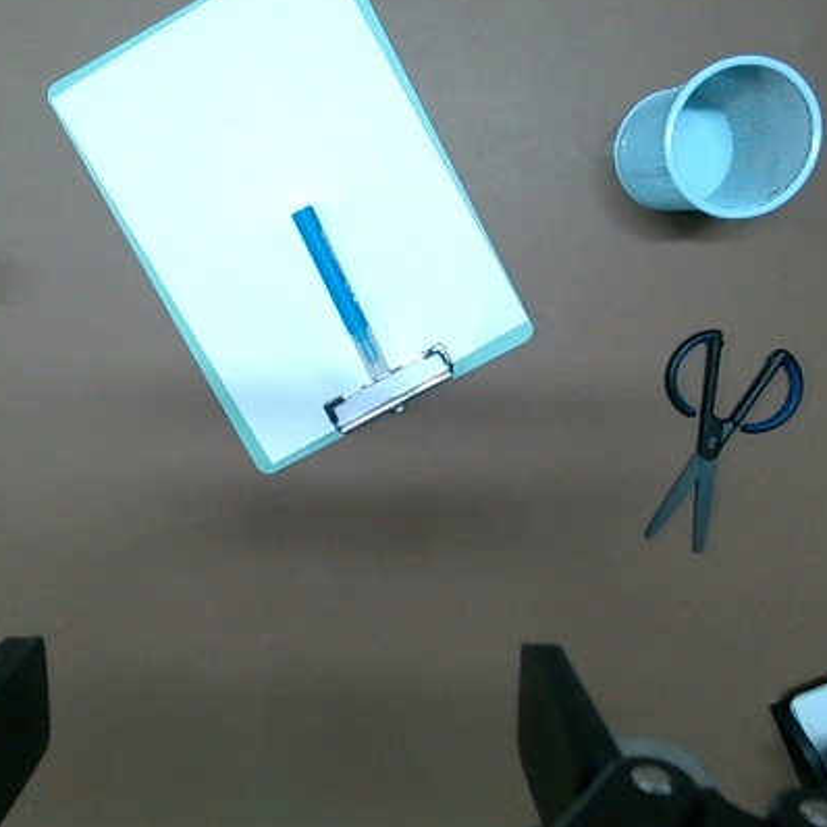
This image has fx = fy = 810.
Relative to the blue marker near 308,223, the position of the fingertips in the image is lower.
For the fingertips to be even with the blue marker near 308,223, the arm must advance 39.9cm.
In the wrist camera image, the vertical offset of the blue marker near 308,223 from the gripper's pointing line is 11.5cm up.
